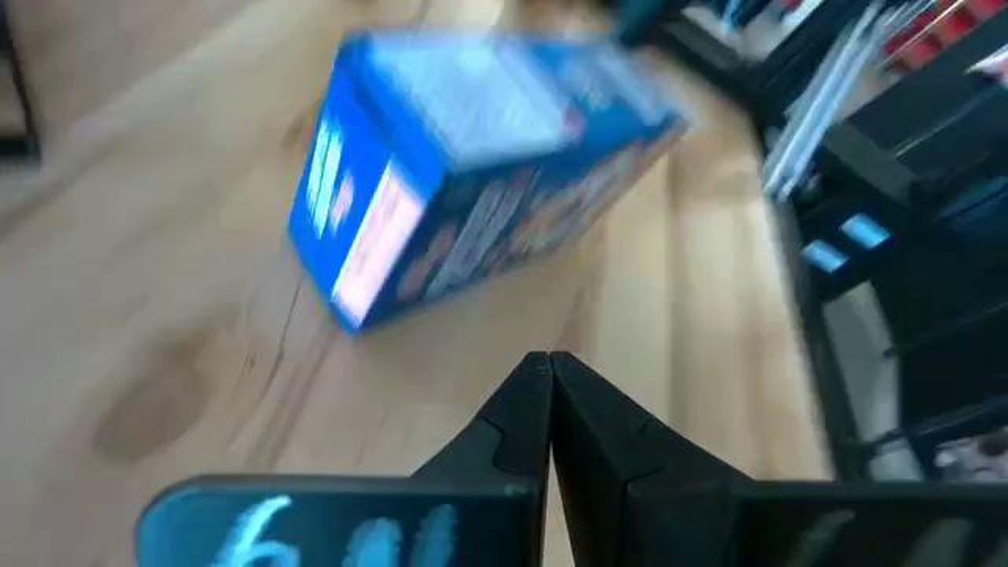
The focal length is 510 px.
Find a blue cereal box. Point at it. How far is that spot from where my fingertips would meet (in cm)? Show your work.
Where the fingertips would meet: pixel (554, 377), depth ≈ 11.0 cm
Blue cereal box: pixel (492, 133), depth ≈ 11.9 cm
Ahead = object depth - fingertip depth = 11.9 - 11.0 = 0.9 cm
Right of the fingertips ≈ -1.4 cm
Down from the fingertips ≈ -5.5 cm
Total distance = sqrt(ahead^2 + right^2 + down^2) = sqrt(0.9^2 + (-1.4)^2 + (-5.5)^2) = 5.7 cm
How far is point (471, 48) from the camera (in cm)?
13.4
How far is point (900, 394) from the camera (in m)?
2.049
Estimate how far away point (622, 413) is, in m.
0.076
